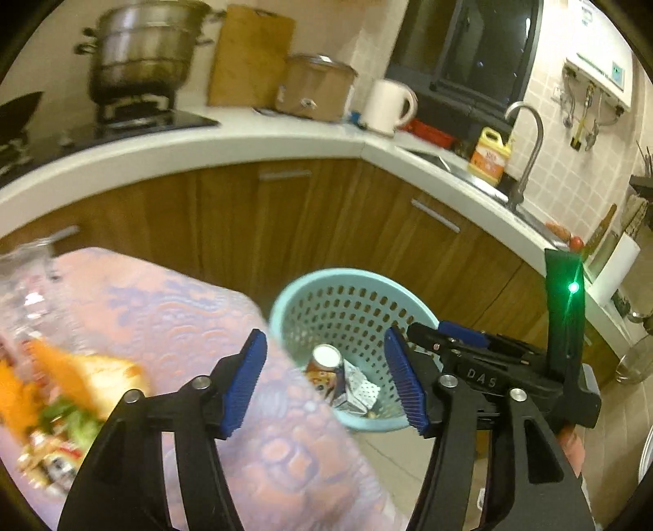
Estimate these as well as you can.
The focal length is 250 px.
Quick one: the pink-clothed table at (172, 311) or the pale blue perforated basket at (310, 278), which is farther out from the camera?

Probably the pale blue perforated basket.

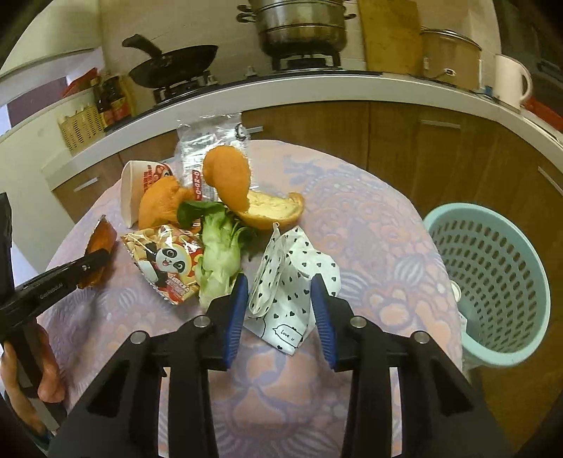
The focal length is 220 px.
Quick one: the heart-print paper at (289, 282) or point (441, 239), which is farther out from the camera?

Probably point (441, 239).

